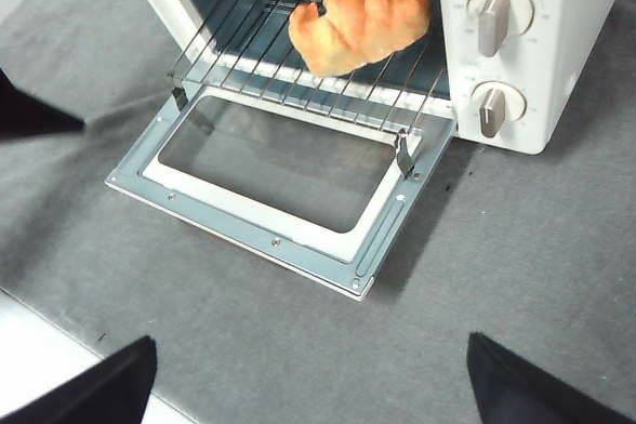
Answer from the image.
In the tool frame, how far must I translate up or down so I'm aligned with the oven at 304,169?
down 3.8 centimetres
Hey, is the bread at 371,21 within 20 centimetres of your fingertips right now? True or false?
false
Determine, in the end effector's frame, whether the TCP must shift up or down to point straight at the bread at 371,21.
up
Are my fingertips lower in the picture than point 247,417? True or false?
false
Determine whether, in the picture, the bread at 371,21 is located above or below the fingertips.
above
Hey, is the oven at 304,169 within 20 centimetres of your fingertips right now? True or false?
false
